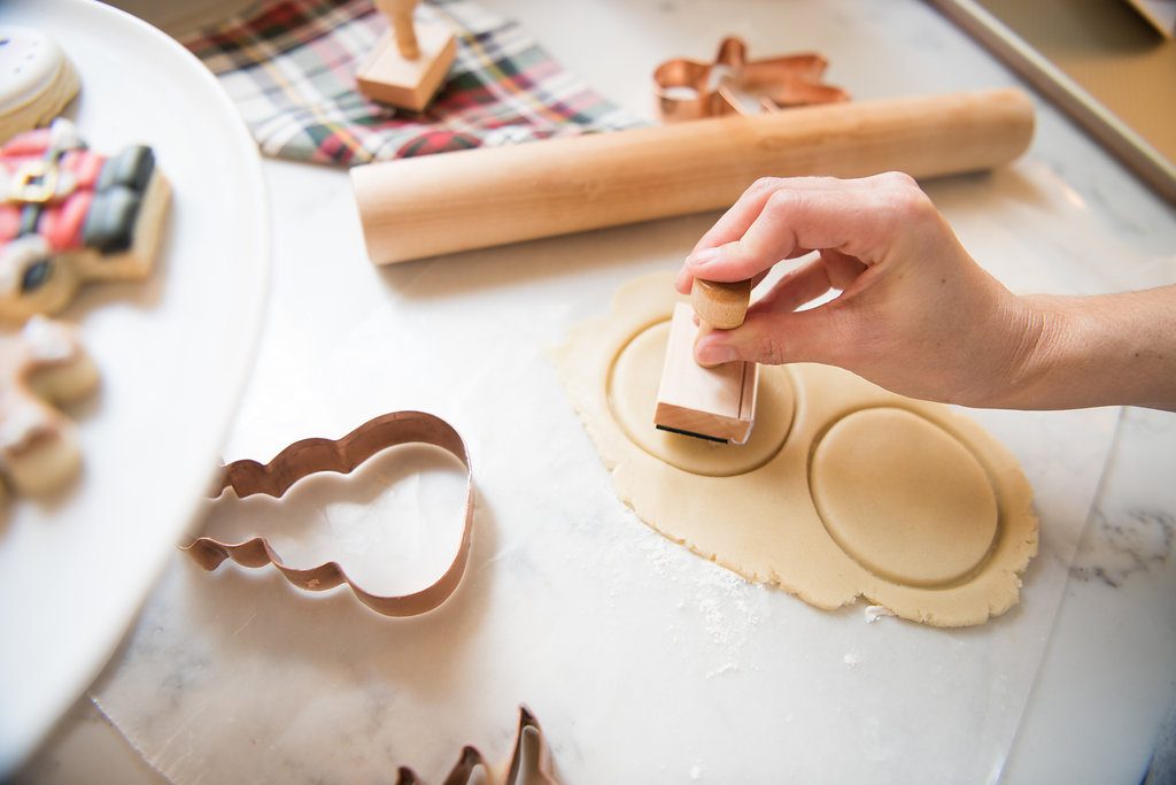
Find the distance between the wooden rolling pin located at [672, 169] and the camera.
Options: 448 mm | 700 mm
448 mm
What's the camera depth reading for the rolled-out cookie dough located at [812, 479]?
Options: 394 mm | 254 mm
394 mm
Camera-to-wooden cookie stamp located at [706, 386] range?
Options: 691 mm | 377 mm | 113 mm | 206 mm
377 mm
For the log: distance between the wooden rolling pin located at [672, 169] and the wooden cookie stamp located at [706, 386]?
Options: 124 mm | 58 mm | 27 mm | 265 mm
124 mm
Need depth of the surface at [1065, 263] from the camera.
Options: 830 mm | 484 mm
484 mm
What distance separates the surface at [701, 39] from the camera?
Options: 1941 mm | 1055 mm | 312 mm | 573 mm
573 mm
